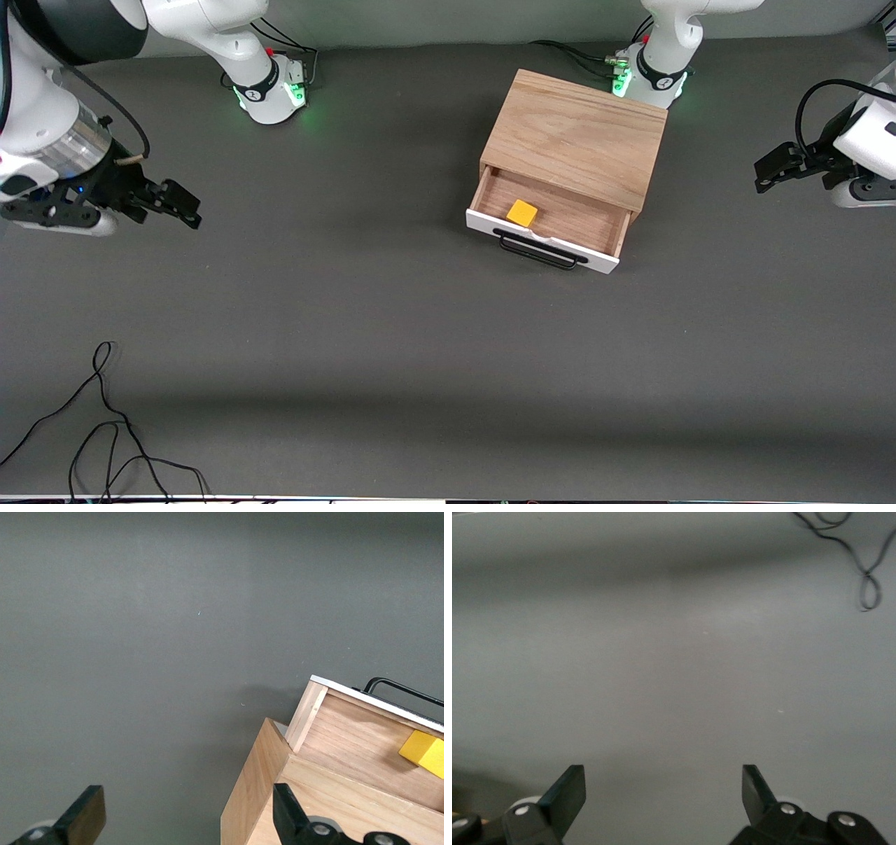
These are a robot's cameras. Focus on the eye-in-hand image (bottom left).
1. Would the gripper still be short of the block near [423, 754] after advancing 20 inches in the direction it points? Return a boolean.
False
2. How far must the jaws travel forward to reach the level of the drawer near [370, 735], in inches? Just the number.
11.9
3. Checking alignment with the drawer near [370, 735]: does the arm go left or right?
right
